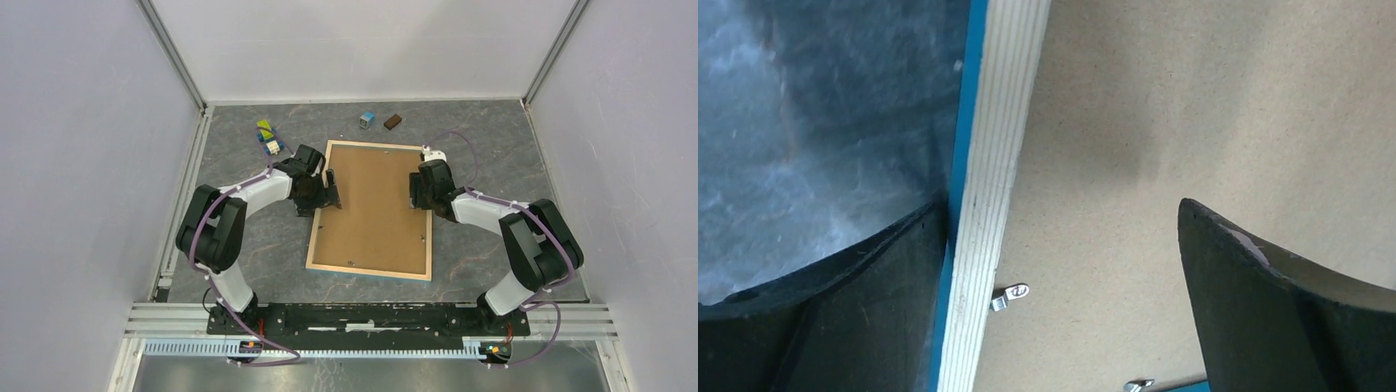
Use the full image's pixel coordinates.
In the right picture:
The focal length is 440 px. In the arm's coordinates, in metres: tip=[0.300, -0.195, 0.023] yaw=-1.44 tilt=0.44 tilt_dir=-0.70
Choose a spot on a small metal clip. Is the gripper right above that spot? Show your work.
Small metal clip: at (1010, 294)
Spot straight below the gripper: (1049, 190)
Offset right in the picture ≈ -0.018 m
Offset up in the picture ≈ -0.053 m
Picture right, in the arm's axes = (cos(yaw), sin(yaw)) = (cos(-1.44), sin(-1.44)) = (0.130, -0.991)
Picture up, in the arm's axes = (-sin(yaw), cos(yaw)) = (0.991, 0.130)
Move = offset right × picture right + offset up × picture up = -0.018 × (0.130, -0.991) + (-0.053) × (0.991, 0.130) = (-0.055, 0.011) m
Target = tip + move = (0.300, -0.195) + (-0.055, 0.011) = (0.245, -0.184) m
Length of the move = √((-0.055)² + 0.011²) = 0.056 m
Lined up (within 0.02 m)? 0.056 ≥ 0.02, so no
